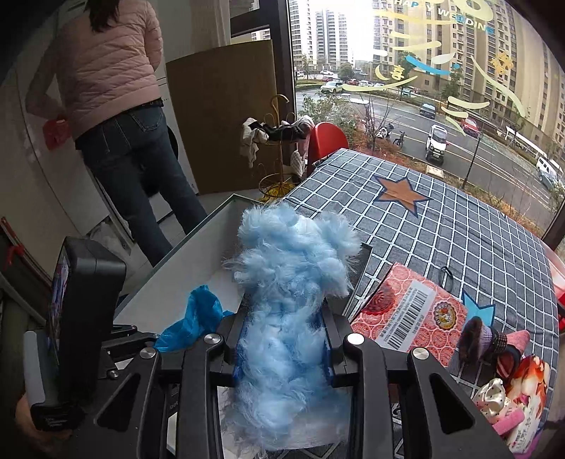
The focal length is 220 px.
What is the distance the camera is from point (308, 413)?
0.07 meters

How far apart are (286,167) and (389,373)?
1.36 metres

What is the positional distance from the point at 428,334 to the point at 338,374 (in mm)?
87

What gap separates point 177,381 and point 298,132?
95.9cm

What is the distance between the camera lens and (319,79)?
0.94m

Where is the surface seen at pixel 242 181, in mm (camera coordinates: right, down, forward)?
(-273, -399, 1386)

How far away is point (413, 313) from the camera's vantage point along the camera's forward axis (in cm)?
12.1

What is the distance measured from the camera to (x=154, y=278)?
8.83 inches

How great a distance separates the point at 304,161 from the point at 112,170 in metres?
1.01

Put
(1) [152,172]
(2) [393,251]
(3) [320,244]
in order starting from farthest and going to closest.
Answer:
(1) [152,172]
(2) [393,251]
(3) [320,244]

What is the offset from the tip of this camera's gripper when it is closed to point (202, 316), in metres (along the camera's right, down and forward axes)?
(-0.079, 0.035, 0.062)

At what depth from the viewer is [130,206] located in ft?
2.06

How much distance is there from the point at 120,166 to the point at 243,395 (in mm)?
764

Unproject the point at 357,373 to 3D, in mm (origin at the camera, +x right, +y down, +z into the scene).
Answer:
(26, 47, 65)

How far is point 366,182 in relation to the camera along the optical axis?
0.48 m

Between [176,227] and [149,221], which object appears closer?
[149,221]

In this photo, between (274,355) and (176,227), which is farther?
(176,227)

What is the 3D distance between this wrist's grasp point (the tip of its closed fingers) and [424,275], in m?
0.29

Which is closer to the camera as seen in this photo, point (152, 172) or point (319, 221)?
point (319, 221)

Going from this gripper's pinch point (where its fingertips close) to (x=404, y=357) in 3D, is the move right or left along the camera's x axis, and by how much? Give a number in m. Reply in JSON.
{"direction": "right", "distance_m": 0.047}

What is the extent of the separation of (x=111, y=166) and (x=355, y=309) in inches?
30.50

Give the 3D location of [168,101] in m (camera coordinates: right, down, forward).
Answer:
(-0.669, -0.807, 0.936)

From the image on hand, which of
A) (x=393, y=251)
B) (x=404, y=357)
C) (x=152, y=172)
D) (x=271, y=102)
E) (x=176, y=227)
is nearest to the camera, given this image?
(x=404, y=357)

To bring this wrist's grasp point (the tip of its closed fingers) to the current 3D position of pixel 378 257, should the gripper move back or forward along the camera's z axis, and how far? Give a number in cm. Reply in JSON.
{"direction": "forward", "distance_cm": 20.9}

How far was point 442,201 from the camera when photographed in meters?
0.43

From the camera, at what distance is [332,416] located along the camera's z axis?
0.232 ft

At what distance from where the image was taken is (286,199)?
447 mm
